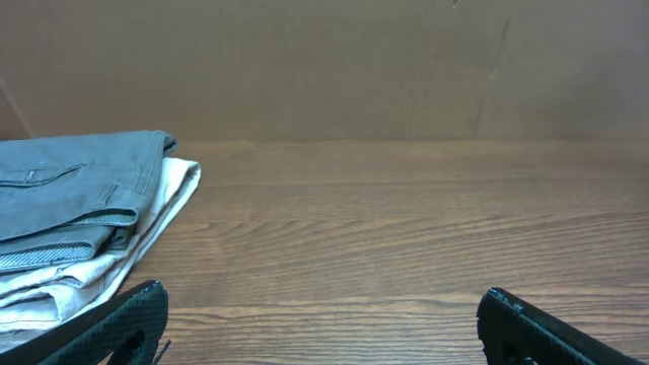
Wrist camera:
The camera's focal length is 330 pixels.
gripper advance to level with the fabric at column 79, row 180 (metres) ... 0.22
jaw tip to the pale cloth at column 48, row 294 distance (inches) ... 11
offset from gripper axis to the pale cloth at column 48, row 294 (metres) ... left by 0.21 and down by 0.12
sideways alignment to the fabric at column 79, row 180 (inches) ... left by 10
